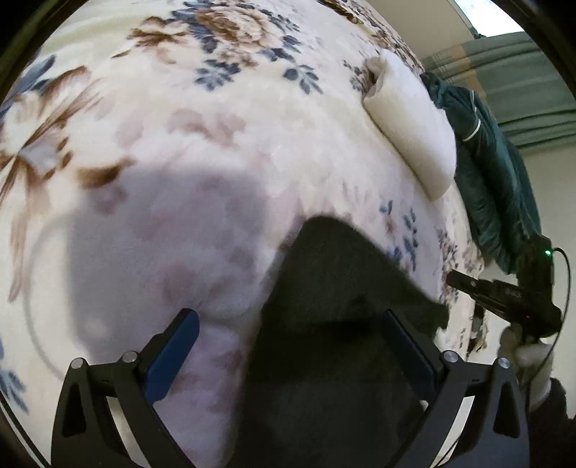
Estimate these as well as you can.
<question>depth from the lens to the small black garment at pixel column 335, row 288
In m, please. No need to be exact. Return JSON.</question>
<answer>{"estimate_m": 0.15}</answer>
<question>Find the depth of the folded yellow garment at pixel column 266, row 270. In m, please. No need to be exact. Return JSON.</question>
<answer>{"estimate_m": null}</answer>
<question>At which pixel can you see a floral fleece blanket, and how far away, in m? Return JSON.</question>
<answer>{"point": [223, 137], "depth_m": 0.12}</answer>
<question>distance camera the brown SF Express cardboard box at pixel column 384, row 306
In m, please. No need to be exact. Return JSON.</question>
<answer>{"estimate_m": null}</answer>
